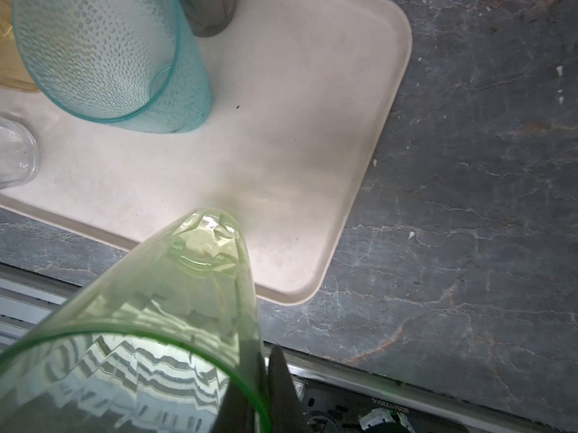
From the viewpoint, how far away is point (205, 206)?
0.234m

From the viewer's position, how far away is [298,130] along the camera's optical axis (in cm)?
23.1

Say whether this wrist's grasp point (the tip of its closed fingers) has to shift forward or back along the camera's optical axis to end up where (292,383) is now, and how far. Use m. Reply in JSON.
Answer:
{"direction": "back", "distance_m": 0.022}

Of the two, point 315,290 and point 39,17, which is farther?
point 315,290

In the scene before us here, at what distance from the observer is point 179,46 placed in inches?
4.28

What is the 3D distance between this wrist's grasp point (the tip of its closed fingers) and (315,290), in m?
0.158

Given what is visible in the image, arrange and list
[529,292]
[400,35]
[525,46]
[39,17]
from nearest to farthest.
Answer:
1. [39,17]
2. [400,35]
3. [525,46]
4. [529,292]

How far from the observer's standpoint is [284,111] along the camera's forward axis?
227 millimetres

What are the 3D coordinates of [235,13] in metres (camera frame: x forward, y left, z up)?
(0.210, 0.048, 0.167)

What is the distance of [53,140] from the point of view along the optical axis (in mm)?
210

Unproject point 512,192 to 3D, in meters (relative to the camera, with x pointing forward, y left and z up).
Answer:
(0.266, -0.217, 0.022)

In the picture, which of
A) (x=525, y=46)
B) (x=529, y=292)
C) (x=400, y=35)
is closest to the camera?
(x=400, y=35)

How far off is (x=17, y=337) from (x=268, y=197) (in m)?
0.317

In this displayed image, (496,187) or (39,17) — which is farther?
(496,187)

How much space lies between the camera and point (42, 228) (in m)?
0.223

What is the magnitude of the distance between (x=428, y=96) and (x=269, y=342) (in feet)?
0.921

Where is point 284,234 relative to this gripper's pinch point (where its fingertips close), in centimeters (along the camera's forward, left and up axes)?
(15.3, -0.5, 3.3)

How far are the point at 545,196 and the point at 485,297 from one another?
0.108m

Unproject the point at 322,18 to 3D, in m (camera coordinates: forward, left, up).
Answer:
(0.218, -0.028, 0.163)

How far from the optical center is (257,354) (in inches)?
3.18

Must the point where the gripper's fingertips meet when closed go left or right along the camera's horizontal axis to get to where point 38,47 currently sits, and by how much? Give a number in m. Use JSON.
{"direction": "left", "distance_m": 0.109}

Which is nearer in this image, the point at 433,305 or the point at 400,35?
the point at 400,35

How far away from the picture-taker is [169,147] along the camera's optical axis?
0.222m

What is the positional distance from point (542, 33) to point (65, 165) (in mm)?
453

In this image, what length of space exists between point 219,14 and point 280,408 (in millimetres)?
246

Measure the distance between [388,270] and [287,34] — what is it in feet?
0.772

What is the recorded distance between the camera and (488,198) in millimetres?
264
